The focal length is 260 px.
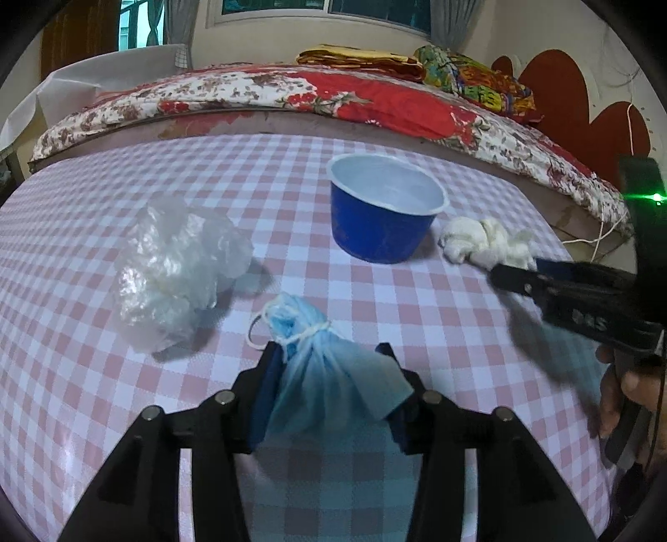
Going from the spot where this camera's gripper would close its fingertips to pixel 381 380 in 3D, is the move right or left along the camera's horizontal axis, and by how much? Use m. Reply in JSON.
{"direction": "right", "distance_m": 0.021}

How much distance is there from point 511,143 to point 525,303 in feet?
1.216

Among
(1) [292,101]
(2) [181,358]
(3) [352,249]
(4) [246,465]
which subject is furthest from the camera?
(1) [292,101]

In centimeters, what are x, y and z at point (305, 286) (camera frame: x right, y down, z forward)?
(-1.3, 0.1, 15.8)

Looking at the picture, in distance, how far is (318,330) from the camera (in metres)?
0.117

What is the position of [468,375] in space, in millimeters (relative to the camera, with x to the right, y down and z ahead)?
(84, 54, 126)

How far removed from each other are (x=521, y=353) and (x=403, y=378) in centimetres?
12.1

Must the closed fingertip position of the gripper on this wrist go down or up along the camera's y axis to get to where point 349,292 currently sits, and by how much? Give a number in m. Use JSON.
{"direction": "up", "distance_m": 0.030}

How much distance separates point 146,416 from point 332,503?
0.085 meters

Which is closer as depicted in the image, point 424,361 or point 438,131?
point 424,361

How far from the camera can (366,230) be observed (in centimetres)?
15.6

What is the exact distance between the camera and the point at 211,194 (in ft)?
0.709

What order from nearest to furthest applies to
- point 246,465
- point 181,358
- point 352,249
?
point 246,465, point 181,358, point 352,249

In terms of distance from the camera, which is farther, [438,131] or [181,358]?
[438,131]

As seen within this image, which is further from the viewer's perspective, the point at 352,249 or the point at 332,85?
the point at 332,85

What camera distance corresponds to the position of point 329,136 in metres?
0.348

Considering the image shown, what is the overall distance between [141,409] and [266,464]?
7.2cm

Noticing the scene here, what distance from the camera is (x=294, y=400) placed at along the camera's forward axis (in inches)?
4.01

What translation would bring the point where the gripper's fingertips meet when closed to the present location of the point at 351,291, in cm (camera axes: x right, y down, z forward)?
(1.6, -3.0, 2.9)

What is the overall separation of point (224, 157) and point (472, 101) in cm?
119.8

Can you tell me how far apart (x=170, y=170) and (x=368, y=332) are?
0.290 meters

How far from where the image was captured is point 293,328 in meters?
0.122

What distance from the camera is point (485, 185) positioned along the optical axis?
30.3 cm

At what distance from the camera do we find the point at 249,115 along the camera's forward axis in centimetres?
32.5

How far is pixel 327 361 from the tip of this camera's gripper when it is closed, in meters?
0.025

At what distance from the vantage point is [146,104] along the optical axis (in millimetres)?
282

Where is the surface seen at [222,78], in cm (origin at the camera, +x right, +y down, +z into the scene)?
(-18.1, -35.8, 30.7)
